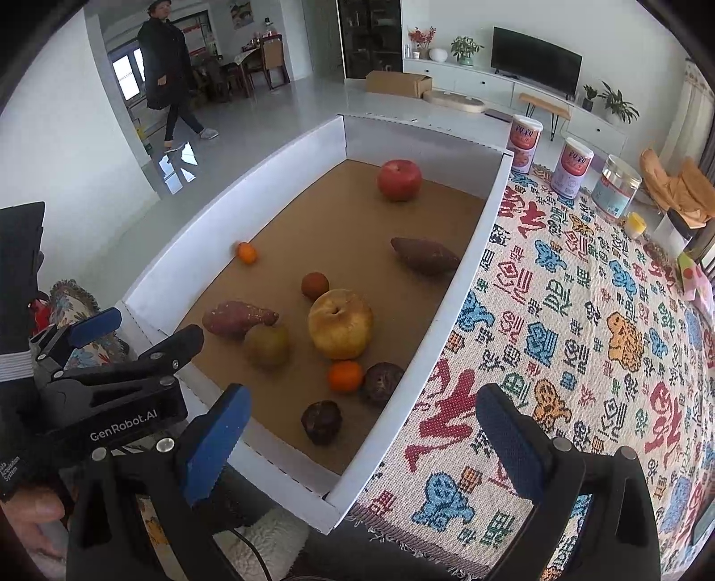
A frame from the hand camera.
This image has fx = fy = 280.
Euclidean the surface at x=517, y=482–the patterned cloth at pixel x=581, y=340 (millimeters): 304
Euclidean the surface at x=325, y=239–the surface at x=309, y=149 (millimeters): 168
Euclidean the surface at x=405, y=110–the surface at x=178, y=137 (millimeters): 2727
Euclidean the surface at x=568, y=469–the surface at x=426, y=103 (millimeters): 2884
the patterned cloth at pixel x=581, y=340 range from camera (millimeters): 264
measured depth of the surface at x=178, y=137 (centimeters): 236.8
